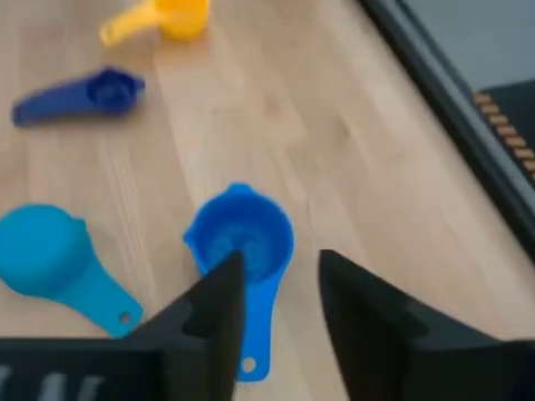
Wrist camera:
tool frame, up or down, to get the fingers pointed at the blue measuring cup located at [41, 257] down
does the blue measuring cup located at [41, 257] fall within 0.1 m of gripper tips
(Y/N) N
